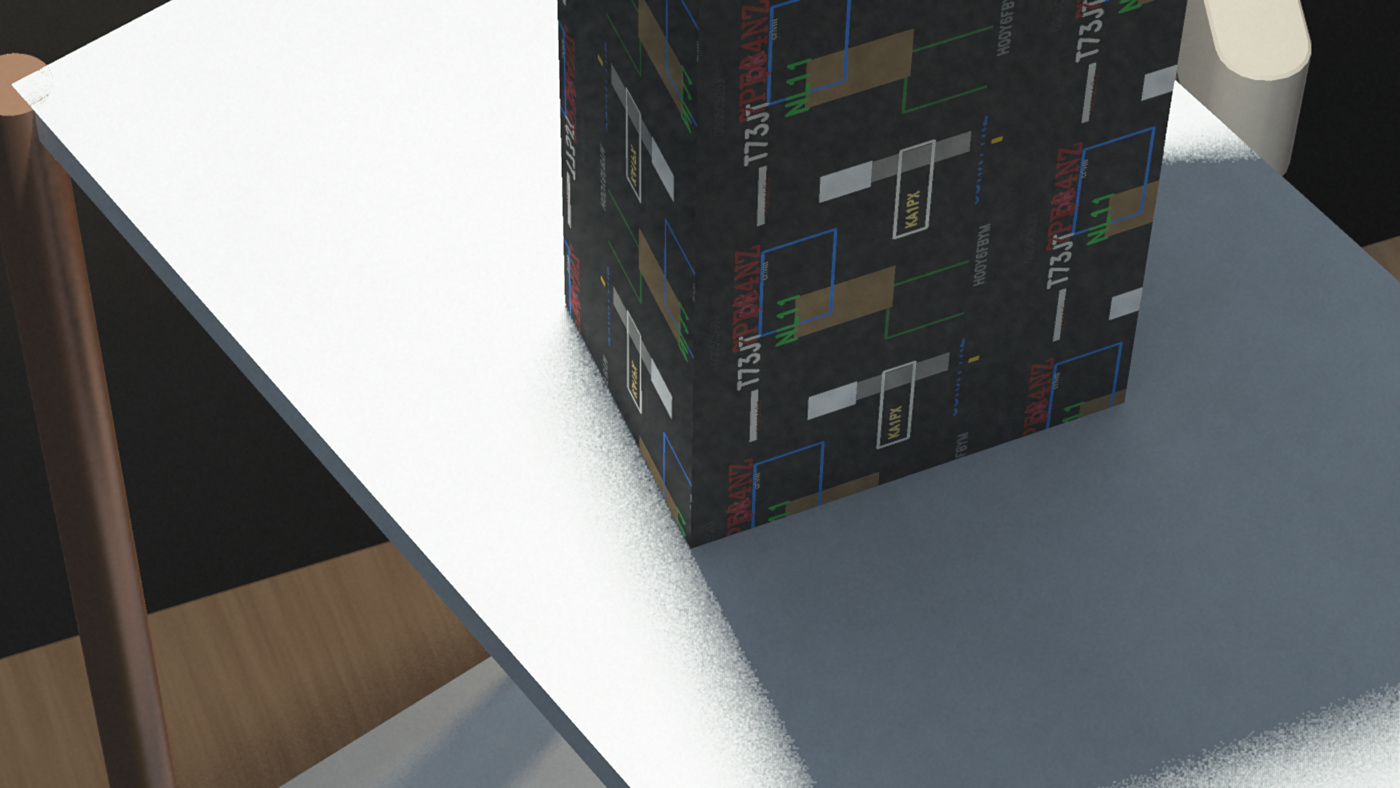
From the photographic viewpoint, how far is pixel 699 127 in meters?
0.63

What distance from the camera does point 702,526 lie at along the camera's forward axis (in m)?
0.71

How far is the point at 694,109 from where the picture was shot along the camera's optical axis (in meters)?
0.62

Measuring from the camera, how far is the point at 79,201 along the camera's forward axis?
137.8 cm

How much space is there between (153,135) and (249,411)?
0.73 meters

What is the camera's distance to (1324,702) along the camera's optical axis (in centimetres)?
69.9

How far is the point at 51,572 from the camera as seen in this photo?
1533mm

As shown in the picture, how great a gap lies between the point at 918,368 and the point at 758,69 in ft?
0.32

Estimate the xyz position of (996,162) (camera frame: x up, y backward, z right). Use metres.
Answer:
(0.038, -0.664, 0.049)

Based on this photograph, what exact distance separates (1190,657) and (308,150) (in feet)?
0.65

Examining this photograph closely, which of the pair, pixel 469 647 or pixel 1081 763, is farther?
pixel 469 647

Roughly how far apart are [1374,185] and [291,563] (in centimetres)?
47.5

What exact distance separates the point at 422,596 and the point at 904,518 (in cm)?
73.0

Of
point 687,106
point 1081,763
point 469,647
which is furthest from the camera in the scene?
point 469,647

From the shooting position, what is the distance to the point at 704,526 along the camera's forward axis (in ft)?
2.34

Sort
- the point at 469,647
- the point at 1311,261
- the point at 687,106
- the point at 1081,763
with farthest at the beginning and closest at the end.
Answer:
the point at 469,647
the point at 1311,261
the point at 1081,763
the point at 687,106

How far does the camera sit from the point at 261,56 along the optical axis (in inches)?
31.04

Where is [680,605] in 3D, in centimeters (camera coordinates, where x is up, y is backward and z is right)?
(-3.8, -71.0, -0.3)

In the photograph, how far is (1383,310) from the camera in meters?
0.75

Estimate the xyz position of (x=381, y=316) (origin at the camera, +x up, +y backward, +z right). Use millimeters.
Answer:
(14, -749, -60)

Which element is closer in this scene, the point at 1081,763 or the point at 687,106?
the point at 687,106

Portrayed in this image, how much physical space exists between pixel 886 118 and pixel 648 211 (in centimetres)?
4.9
